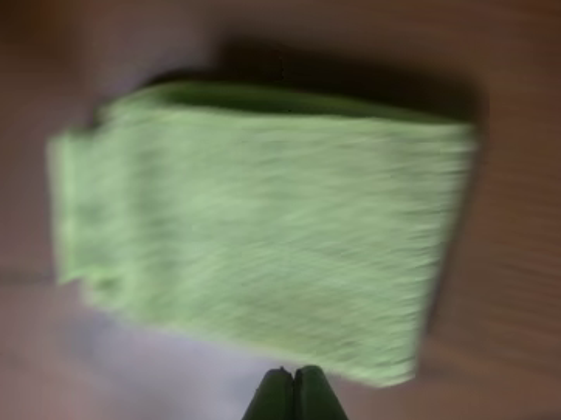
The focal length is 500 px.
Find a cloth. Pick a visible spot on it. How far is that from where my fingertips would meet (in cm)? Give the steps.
Where the fingertips would meet: pixel (285, 405), depth ≈ 9.5 cm
Cloth: pixel (254, 200), depth ≈ 20.4 cm
Ahead = object depth - fingertip depth = 20.4 - 9.5 = 10.9 cm
Right of the fingertips ≈ -1.3 cm
Down from the fingertips ≈ -4.3 cm
Total distance = √(ahead² + right² + down²) = √(10.9² + (-1.3)² + (-4.3)²) = 11.8 cm
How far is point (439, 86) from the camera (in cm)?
20.6
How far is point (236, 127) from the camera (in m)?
0.20
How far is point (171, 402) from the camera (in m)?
0.29
